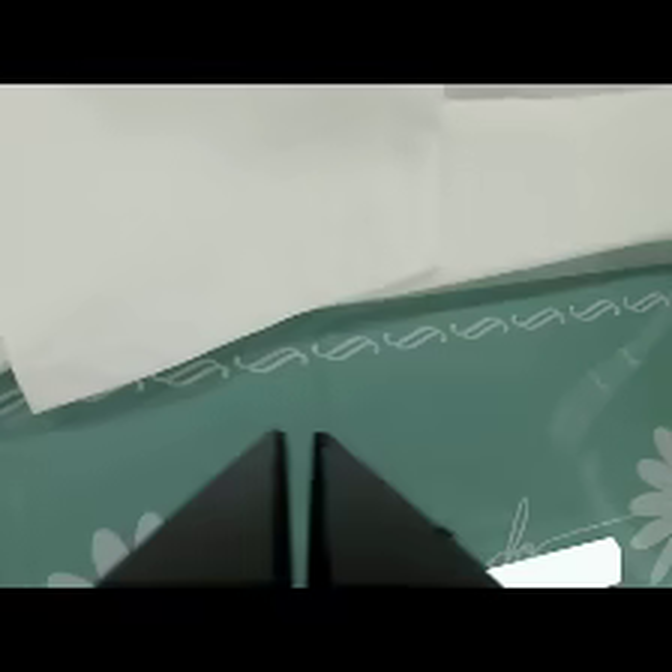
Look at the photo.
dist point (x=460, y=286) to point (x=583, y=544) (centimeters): 16.0
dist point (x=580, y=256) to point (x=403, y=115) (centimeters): 11.9
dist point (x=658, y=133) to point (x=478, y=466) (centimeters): 19.1
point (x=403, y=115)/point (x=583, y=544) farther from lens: point (x=583, y=544)
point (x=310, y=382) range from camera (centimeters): 30.9
